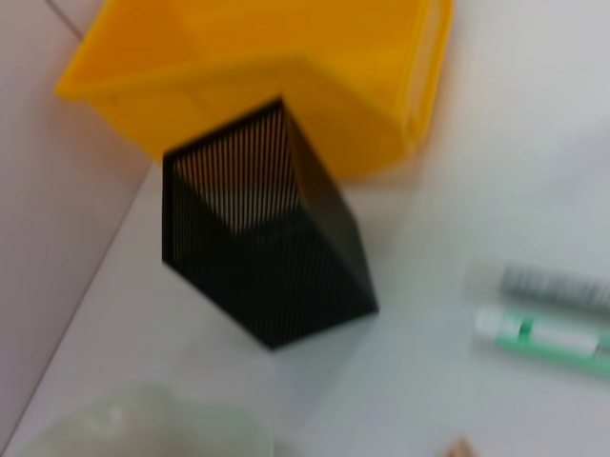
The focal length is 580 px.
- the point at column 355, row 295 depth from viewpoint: 29.7 centimeters.
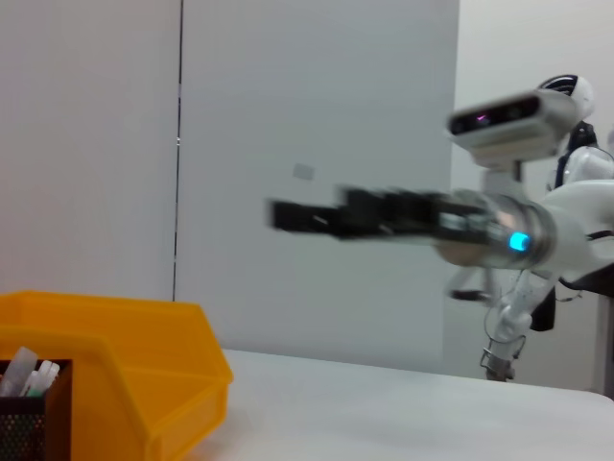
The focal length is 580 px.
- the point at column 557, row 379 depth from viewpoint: 236.6 centimeters.
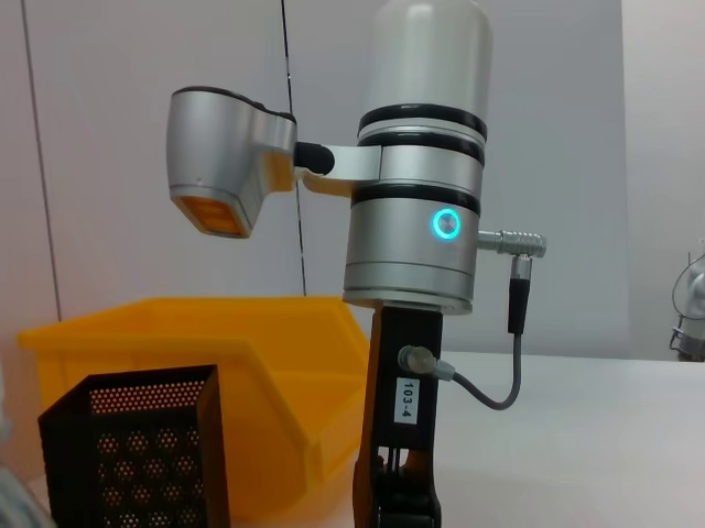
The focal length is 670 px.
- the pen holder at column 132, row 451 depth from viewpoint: 30.7 centimeters.
